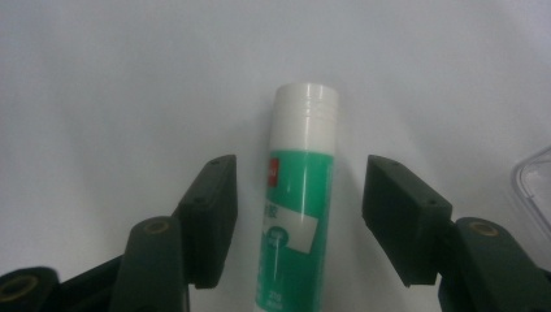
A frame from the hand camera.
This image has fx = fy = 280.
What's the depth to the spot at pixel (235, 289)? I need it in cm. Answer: The camera is 12 cm from the spot at pixel (235, 289).
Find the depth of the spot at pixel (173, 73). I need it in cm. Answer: Its depth is about 14 cm.
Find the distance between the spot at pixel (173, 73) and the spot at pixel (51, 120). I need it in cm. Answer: Around 7 cm.
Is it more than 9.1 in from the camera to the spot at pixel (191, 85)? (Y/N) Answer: N.
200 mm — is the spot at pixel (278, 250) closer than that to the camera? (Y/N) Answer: Y.
